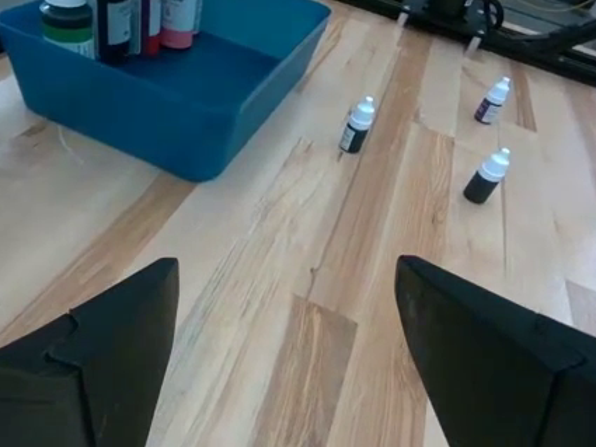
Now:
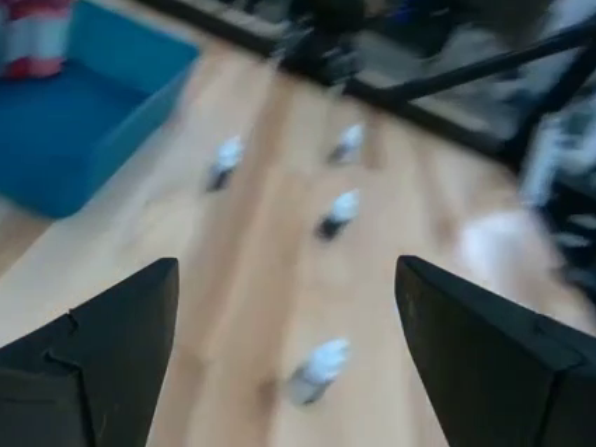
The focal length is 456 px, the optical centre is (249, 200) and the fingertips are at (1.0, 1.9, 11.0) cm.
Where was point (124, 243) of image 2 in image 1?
[263, 206]
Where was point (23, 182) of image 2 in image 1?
[168, 148]
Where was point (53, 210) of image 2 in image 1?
[195, 176]
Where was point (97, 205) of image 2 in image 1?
[236, 169]
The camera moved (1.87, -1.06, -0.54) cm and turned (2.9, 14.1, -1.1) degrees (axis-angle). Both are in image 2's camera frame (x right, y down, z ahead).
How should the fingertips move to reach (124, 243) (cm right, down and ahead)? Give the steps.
In image 1: (263, 206)
Lens distortion: small
Corrected for the turn = (263, 206) rotated by (-2.9, -14.1, 1.1) degrees = (149, 229)
Shift in x = 149 - 124 = 25 px
Pixels from centre = 149 - 249 = -100 px
Depth = (focal length * move right - pixels from centre * move ahead) / shift = (456 * 1.87 - (-100) * (-0.54)) / 25 = (852.72 - 54) / 25 = 798.72 / 25 = 31.9 cm
Right of the camera = (x - centre x) * depth / focal length = (124 - 249) * 31.9 / 456 = -8.7 cm
Down from the camera = (y - centre y) * depth / focal length = (243 - 200) * 31.9 / 456 = 3.0 cm
Offset = (right, down, depth) - fingertips = (-8.7, 3.0, 31.9) - (1.0, 1.9, 11.0) = (-9.7, 1.1, 20.9) cm
Between the fingers? no
